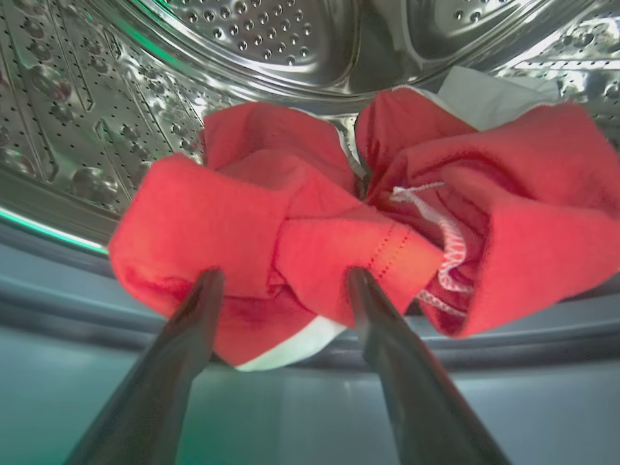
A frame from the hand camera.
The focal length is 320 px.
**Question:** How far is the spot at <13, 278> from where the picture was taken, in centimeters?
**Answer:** 10.0

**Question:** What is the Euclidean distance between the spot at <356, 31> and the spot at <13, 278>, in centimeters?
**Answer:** 31.3

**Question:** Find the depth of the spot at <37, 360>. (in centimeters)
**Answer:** 9.5

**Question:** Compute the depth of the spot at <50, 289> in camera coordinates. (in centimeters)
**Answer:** 10.7

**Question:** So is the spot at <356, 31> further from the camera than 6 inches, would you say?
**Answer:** Yes.

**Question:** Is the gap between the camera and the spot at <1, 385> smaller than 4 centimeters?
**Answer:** No.

